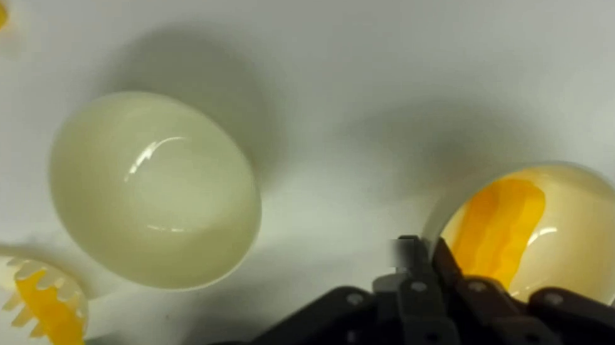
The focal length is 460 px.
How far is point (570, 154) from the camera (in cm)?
19.3
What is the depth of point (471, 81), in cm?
18.4
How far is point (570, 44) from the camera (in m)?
0.175
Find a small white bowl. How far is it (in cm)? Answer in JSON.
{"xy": [155, 193], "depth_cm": 21.5}
